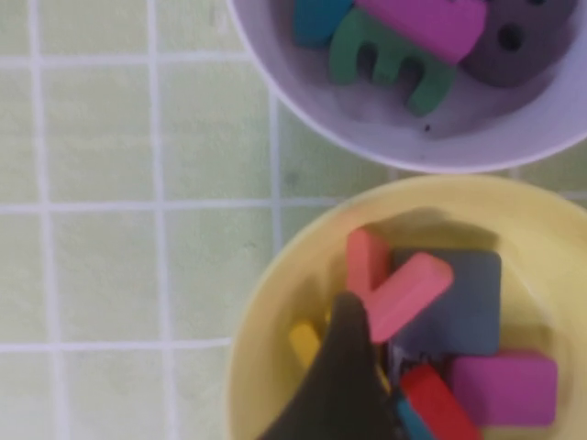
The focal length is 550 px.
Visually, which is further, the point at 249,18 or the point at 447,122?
the point at 447,122

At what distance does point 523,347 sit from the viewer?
18.6 cm

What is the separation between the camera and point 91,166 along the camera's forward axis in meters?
0.195

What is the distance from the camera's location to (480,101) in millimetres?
174

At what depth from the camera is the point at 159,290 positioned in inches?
7.75

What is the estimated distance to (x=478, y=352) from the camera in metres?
0.171

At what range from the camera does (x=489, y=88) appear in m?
0.175

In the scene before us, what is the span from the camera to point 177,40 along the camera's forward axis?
7.57 inches

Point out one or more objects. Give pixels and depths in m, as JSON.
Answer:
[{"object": "pale yellow bowl", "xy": [266, 311], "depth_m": 0.166}]

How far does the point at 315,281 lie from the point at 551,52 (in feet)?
0.325

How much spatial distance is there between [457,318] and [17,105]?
164 mm

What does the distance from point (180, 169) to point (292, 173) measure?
0.039 m

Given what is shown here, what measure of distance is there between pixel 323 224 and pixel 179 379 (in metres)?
0.085

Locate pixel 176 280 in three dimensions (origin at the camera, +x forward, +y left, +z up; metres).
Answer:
(0.196, 0.039, -0.019)

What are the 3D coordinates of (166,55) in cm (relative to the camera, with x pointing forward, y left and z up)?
(19.3, 4.1, 5.9)

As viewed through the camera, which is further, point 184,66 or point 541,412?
point 184,66

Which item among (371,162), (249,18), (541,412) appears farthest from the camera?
(371,162)

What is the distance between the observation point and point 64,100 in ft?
0.638
